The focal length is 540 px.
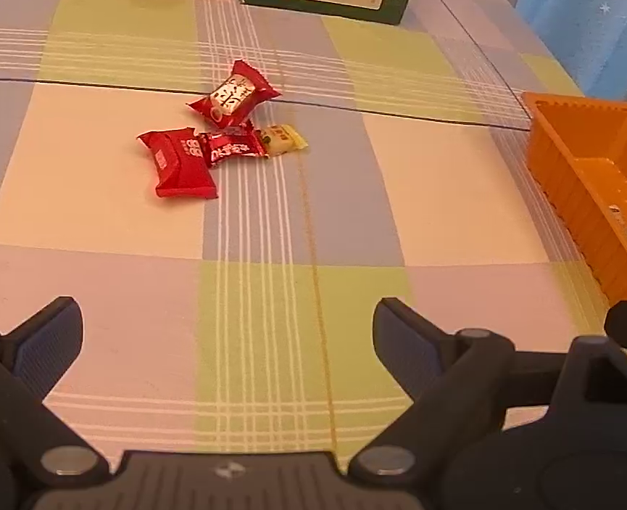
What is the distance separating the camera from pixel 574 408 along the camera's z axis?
7.5 centimetres

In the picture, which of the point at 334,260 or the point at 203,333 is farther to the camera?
the point at 334,260

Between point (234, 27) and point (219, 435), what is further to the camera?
point (234, 27)

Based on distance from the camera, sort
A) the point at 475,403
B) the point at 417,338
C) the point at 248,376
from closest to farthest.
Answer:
1. the point at 475,403
2. the point at 417,338
3. the point at 248,376

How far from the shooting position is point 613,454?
0.208 ft

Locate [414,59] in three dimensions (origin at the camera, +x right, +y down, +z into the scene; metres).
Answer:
(0.120, -0.218, 0.585)

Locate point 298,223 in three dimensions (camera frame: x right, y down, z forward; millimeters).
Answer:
(-11, -23, 393)

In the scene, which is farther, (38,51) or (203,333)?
(38,51)

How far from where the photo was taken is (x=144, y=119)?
1.348 feet

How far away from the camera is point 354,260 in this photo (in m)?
0.387

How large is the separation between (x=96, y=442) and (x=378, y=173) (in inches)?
11.97

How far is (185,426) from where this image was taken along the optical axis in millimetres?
282

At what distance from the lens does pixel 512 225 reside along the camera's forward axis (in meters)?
0.460

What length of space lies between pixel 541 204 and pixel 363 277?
0.729 feet

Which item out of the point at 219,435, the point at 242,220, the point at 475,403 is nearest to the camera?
the point at 475,403

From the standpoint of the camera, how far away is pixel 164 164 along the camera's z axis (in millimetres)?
371

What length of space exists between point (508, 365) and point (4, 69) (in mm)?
466

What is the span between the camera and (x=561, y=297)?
16.62 inches

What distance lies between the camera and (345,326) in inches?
13.87

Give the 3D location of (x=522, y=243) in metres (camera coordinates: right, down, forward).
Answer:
(0.182, -0.005, 0.449)

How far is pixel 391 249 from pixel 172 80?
24.0 cm

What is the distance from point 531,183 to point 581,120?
105 millimetres

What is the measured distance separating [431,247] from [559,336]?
12.9cm
